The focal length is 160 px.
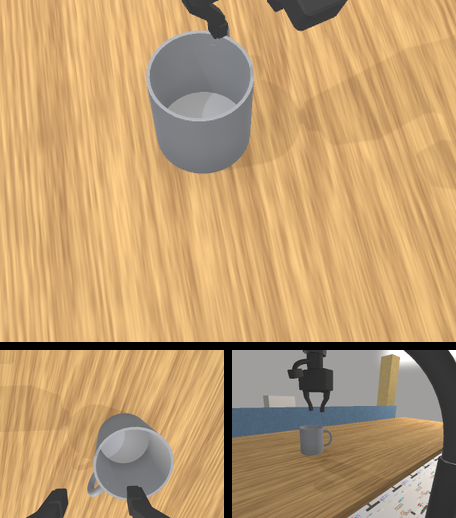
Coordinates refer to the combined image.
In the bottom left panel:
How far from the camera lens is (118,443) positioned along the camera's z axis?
0.274m

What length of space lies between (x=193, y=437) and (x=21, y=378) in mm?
297

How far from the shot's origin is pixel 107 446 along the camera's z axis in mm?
275

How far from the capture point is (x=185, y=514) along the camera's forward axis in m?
0.325

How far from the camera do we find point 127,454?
280 millimetres

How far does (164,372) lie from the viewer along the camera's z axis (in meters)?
0.250

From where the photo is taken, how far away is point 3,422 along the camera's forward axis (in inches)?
10.27

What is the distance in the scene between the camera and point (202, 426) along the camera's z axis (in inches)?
10.87

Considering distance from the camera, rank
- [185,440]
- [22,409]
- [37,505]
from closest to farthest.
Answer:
[22,409] → [185,440] → [37,505]

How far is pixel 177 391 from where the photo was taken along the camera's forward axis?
0.848ft

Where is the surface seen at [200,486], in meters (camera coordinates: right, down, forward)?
(0.169, 0.102, 0.309)

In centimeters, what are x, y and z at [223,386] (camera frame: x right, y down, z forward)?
(18.0, -7.6, 26.0)

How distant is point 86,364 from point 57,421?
0.326ft

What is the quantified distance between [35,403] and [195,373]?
25.6 cm

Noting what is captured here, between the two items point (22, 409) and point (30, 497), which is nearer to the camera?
point (22, 409)

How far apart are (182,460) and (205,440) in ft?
0.173

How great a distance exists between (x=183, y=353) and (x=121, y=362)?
0.311ft

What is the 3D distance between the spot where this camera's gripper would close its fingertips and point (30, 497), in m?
0.244

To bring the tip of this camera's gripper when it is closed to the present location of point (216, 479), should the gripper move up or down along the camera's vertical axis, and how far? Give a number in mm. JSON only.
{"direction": "down", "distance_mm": 42}

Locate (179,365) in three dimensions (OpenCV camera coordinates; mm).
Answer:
(104, -106, 248)

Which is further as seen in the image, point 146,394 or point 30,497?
point 30,497

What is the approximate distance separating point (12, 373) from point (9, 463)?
0.496ft

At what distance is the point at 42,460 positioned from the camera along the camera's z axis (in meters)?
0.281

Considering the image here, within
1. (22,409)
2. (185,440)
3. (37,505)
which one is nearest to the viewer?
(22,409)

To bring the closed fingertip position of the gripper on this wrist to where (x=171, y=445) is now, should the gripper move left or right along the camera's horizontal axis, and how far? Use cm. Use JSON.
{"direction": "right", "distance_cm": 11.6}

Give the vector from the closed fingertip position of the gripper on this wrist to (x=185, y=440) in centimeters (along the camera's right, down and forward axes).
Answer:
(13.9, -3.2, 16.7)
